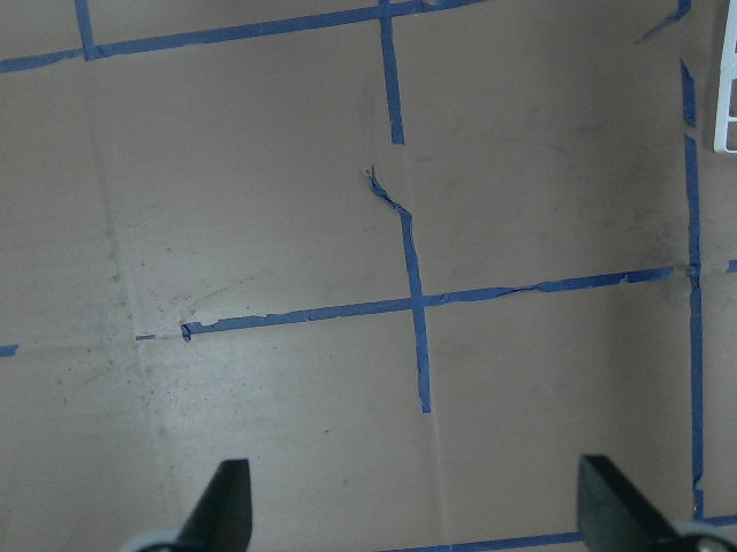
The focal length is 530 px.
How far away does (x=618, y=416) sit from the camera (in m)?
0.473

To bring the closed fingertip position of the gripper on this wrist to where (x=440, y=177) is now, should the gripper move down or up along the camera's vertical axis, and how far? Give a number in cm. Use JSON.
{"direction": "up", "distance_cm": 13.9}

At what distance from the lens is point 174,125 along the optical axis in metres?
0.439

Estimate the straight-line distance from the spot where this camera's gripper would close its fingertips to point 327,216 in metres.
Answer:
0.313

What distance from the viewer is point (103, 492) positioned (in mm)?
492

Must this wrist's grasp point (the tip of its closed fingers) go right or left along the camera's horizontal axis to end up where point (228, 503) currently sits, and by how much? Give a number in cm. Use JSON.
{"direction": "left", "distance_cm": 4.5}

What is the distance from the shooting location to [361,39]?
0.427 meters

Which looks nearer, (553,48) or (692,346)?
(553,48)

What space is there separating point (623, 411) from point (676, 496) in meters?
0.099

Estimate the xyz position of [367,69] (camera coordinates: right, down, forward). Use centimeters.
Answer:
(-0.6, -16.4, 43.0)

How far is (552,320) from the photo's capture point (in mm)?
460

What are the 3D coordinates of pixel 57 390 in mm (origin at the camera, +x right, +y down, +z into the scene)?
(-286, 106, 477)

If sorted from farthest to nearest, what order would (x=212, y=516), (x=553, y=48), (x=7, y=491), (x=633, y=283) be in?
1. (x=7, y=491)
2. (x=633, y=283)
3. (x=553, y=48)
4. (x=212, y=516)

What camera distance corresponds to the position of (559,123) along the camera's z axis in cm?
43.5

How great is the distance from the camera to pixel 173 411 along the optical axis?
18.83 inches

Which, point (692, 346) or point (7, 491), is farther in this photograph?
point (7, 491)

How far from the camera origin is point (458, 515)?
49.1cm

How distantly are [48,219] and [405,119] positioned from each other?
0.314m

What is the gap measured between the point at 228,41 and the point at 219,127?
2.66 inches

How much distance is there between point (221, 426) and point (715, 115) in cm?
49.6

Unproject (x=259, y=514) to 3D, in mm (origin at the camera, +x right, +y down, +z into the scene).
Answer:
(-107, 225, 493)

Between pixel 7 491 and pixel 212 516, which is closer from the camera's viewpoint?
pixel 212 516

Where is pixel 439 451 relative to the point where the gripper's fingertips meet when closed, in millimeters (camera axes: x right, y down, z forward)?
(47, 102, 321)

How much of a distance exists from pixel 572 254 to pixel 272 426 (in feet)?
0.995

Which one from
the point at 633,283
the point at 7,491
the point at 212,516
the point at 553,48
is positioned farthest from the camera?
the point at 7,491

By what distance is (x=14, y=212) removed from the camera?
45.2cm

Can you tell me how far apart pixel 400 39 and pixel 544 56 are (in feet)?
0.381
